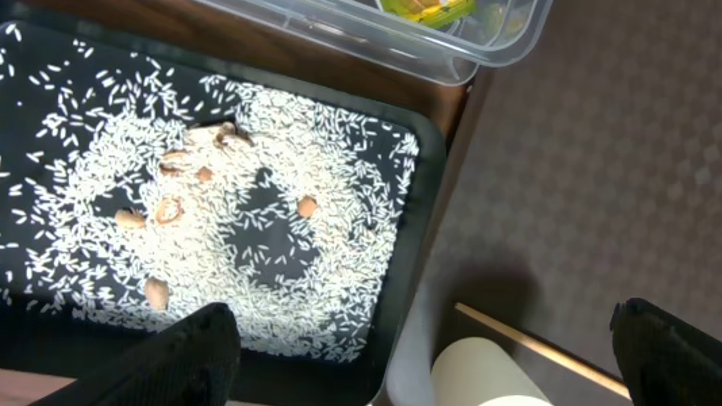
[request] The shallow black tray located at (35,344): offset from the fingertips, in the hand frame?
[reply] 22.4 cm to the left; 13.1 cm down; 11.1 cm forward.
